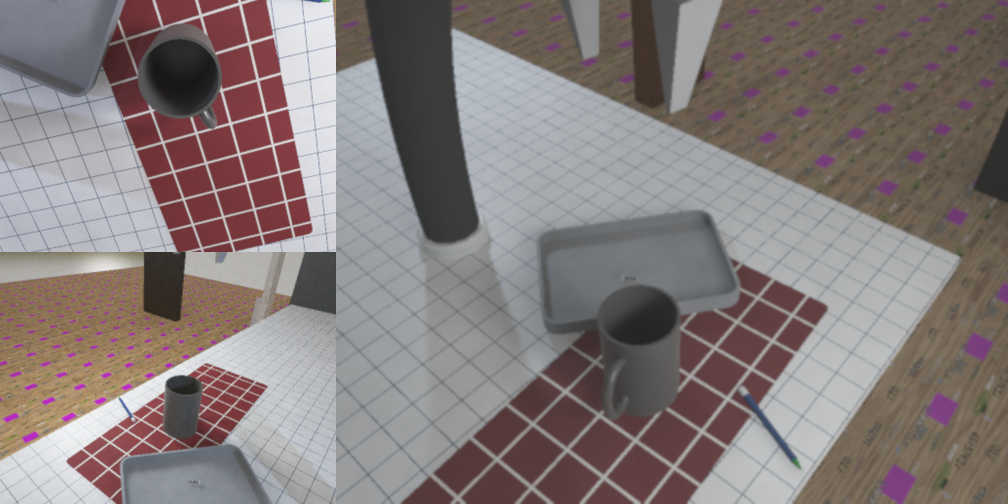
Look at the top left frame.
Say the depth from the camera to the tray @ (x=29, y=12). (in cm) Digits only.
41.5
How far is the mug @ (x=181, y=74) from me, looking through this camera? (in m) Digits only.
0.429
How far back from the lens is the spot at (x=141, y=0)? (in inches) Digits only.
15.9
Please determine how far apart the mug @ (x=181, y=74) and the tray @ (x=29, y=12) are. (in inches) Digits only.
7.5
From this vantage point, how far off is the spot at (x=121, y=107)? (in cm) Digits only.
45.5
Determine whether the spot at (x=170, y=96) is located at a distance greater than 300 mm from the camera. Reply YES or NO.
YES
